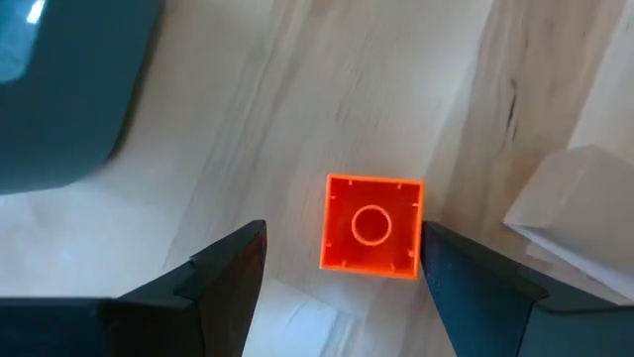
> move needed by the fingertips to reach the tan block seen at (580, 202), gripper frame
Move 0.065 meters right, 0.018 meters up and 0.013 meters back.
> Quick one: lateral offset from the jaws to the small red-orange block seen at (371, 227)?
I'd say 0.009 meters right.
